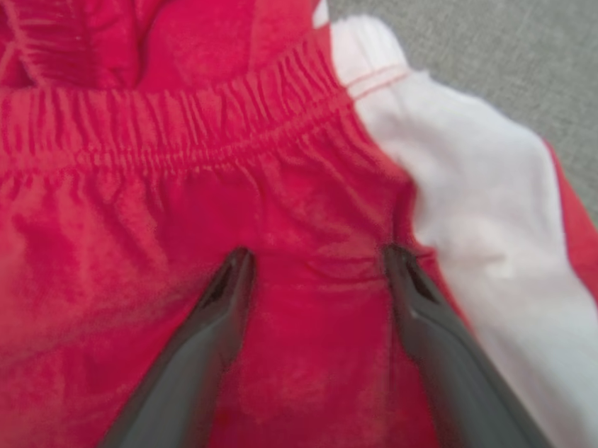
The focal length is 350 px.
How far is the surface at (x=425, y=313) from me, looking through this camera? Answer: 8 centimeters
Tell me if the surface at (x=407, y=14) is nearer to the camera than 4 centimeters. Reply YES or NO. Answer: NO
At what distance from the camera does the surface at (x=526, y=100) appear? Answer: 8 centimeters
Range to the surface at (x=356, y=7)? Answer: 9 centimeters
